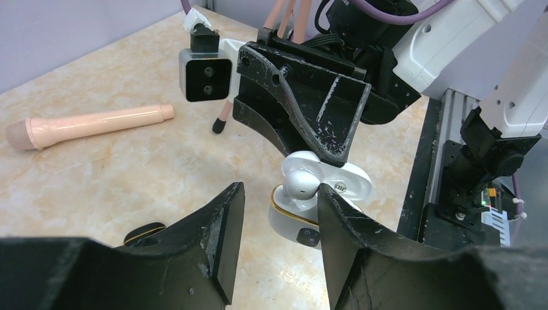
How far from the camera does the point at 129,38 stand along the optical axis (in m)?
0.662

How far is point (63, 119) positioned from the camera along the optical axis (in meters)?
0.426

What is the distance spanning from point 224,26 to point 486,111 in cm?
64.7

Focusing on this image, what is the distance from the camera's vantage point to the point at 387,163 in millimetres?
514

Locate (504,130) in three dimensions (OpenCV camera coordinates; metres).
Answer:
(0.302, -0.032, 0.369)

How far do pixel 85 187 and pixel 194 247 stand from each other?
420mm

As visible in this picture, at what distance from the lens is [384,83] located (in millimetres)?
281

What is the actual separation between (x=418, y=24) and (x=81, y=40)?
0.646m

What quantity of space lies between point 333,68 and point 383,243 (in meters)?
0.166

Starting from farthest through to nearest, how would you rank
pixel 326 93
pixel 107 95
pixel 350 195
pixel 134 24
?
pixel 134 24 → pixel 107 95 → pixel 326 93 → pixel 350 195

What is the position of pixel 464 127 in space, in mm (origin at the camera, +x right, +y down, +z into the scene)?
(298, -44, 443)

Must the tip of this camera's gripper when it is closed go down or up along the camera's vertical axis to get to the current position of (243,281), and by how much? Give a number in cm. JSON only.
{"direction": "down", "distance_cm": 14.0}

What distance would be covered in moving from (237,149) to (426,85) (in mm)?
304

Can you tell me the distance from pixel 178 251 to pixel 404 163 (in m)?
0.527

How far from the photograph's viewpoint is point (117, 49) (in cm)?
62.6

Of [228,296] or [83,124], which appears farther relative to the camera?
[83,124]

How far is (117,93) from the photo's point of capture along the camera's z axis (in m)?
0.533

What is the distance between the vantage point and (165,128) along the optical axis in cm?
49.3

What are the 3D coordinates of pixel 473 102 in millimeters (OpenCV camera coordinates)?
(483, -131, 686)

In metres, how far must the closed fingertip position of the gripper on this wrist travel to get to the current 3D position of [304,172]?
0.017

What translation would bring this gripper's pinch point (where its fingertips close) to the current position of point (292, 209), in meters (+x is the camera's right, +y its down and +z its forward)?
(0.007, 0.010, 0.002)

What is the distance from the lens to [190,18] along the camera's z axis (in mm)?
243

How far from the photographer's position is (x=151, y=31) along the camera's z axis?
69.6cm

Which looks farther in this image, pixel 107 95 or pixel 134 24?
pixel 134 24

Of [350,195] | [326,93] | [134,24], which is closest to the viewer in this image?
[350,195]

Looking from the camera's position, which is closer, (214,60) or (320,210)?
(320,210)

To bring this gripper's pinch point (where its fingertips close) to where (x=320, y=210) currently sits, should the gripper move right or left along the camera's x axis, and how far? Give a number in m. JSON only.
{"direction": "right", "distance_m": 0.019}
